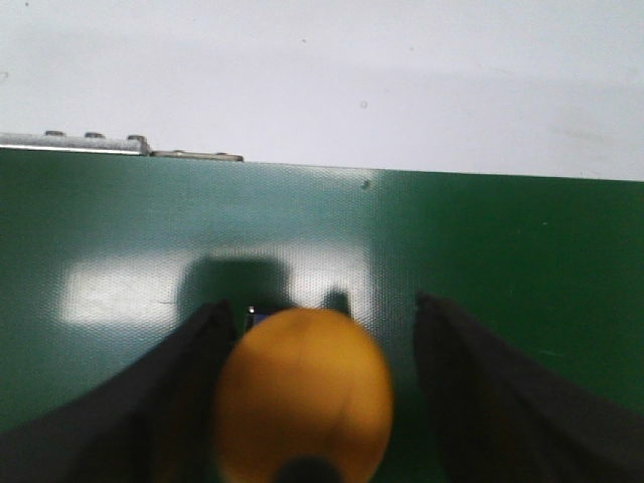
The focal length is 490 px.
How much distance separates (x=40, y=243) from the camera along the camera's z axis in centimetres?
17.1

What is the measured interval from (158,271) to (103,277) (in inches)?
0.72

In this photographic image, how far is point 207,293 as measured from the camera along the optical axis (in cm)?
17.7

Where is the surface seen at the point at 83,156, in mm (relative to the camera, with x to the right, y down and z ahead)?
(-85, -23, 177)

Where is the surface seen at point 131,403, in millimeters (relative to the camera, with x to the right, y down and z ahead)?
(-27, 25, 70)

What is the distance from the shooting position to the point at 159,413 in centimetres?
6.8

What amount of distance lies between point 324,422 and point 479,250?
0.381 feet

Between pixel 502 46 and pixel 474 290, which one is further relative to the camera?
pixel 502 46

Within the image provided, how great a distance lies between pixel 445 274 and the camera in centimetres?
19.0

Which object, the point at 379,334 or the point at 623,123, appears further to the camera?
the point at 623,123

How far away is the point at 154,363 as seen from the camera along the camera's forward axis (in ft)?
0.270

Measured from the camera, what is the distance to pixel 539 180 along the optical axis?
20.1cm

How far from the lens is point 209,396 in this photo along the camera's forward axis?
0.096 m

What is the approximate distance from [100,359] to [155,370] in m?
0.104

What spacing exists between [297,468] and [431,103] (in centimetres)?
23.5

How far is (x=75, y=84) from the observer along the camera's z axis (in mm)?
250

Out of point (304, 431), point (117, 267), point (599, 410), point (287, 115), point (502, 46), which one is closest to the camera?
point (599, 410)

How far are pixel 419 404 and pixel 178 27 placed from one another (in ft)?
0.713

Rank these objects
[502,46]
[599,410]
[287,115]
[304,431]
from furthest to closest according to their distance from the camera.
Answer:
1. [502,46]
2. [287,115]
3. [304,431]
4. [599,410]

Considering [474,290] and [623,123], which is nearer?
[474,290]

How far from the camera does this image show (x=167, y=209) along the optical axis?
0.179 m

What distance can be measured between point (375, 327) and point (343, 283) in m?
0.020

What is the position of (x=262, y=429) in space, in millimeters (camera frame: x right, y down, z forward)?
(-12, 41, 97)
